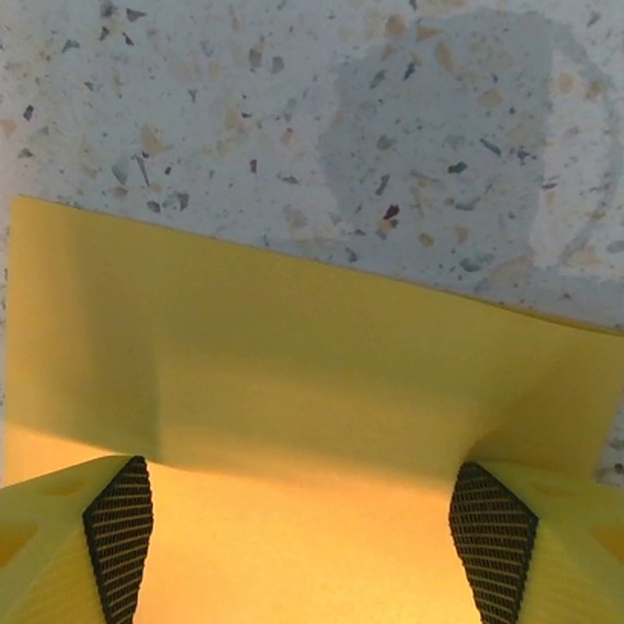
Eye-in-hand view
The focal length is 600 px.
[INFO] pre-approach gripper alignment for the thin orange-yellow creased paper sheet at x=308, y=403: 0.0 centimetres right, 1.2 centimetres up
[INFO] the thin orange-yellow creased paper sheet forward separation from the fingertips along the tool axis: 0.6 centimetres
